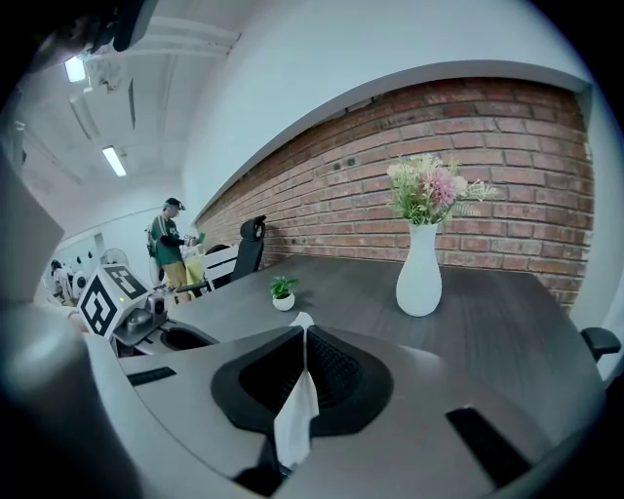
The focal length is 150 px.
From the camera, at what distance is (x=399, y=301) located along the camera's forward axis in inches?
12.19

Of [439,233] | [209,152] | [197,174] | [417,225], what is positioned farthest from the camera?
[197,174]

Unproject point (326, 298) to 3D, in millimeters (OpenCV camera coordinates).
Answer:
(48, 140, 428)

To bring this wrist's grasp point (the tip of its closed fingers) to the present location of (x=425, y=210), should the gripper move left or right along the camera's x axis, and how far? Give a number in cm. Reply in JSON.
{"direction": "right", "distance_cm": 19.2}

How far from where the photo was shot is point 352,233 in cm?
67.4

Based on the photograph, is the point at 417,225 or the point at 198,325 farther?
the point at 198,325

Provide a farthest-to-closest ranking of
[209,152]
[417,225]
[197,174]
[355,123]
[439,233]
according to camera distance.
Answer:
[197,174] > [209,152] > [355,123] > [439,233] > [417,225]

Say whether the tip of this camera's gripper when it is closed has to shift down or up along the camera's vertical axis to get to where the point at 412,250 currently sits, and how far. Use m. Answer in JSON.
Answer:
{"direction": "up", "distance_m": 0.056}

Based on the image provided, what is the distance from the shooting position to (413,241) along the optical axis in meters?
0.26

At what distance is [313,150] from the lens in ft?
2.17

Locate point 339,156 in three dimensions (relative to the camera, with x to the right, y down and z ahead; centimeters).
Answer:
(13.3, -43.4, 59.1)

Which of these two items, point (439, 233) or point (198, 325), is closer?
point (198, 325)

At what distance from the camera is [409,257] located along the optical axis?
282mm

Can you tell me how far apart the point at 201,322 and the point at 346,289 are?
484 mm

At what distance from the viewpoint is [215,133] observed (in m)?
1.04

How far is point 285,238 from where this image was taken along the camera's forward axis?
39.61 inches

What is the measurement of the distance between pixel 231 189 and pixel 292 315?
147.0cm

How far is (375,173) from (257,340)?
0.65 meters

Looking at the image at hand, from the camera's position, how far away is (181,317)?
415mm

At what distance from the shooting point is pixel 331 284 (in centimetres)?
51.0

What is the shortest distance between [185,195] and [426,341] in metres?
4.27

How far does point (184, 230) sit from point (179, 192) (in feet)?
3.48

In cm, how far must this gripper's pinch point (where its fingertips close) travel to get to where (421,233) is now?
27.0

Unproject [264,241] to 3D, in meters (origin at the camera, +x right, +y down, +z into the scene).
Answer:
(-0.379, -0.092, 1.192)

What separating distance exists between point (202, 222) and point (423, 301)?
3538 mm

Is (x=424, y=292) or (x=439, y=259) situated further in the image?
(x=439, y=259)

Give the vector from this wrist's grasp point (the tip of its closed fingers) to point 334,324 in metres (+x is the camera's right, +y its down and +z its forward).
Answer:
(0.064, 0.114, 0.214)
